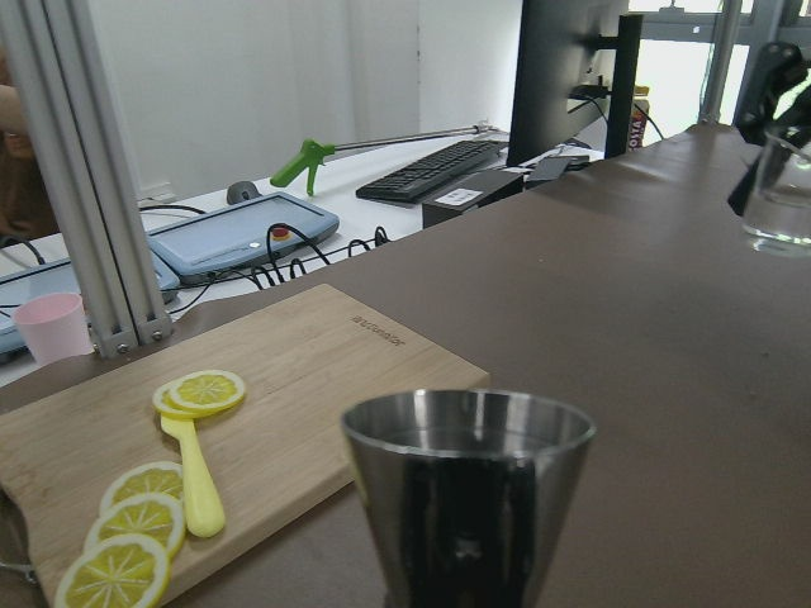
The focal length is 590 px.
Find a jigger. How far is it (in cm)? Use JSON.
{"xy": [465, 474], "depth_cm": 13.9}
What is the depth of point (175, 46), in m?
2.32
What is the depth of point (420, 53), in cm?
228.5
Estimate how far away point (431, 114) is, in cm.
243.7
